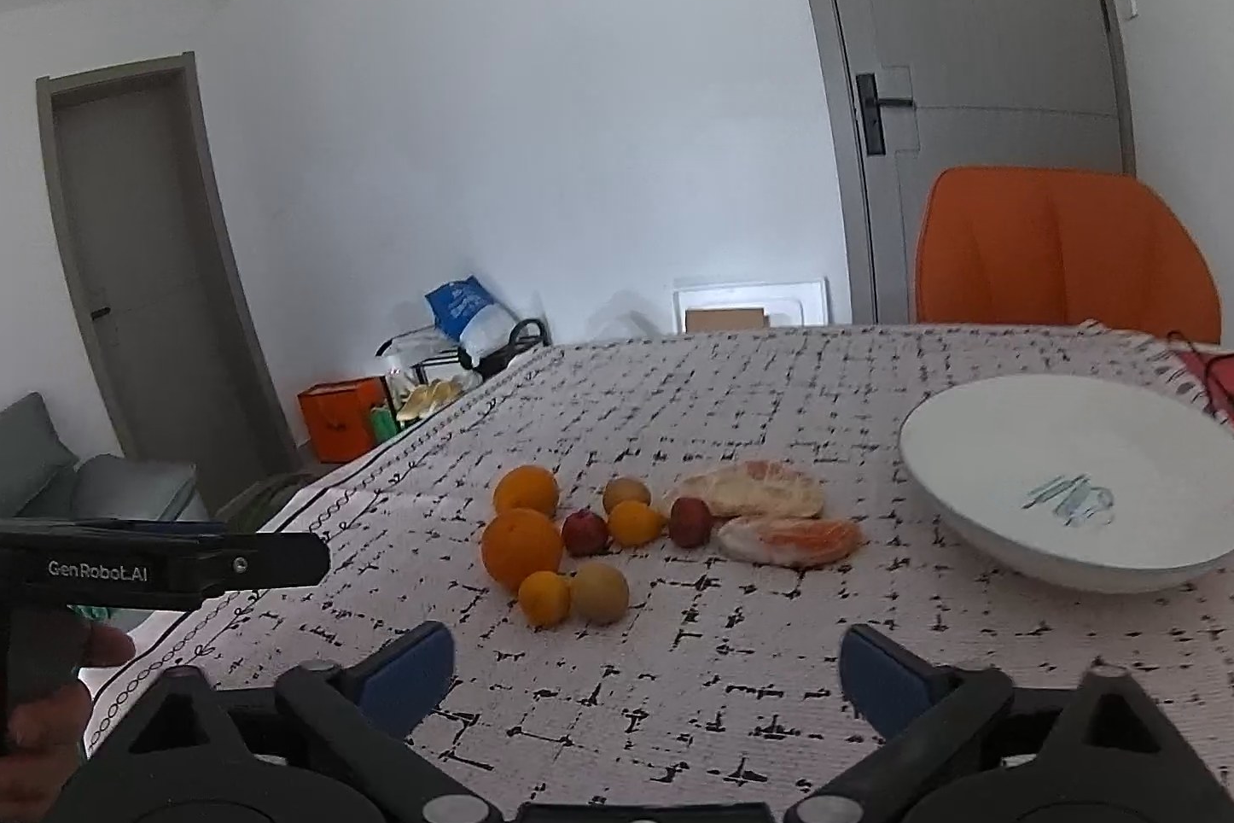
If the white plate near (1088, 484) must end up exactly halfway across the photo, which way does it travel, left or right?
left

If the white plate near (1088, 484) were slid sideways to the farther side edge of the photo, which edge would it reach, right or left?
left

